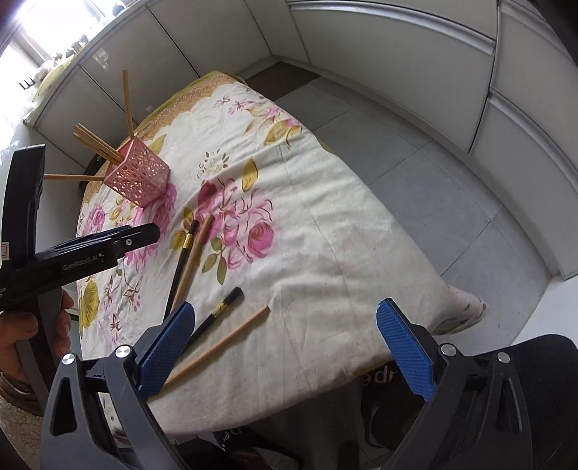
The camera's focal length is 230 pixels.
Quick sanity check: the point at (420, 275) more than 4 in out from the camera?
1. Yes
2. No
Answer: 1
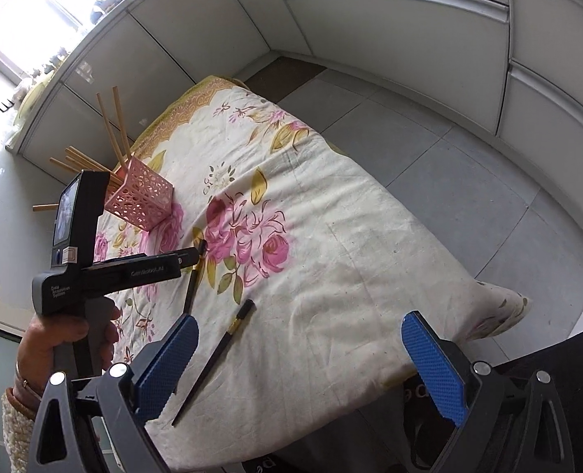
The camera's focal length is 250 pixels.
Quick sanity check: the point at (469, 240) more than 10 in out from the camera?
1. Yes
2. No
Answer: 1
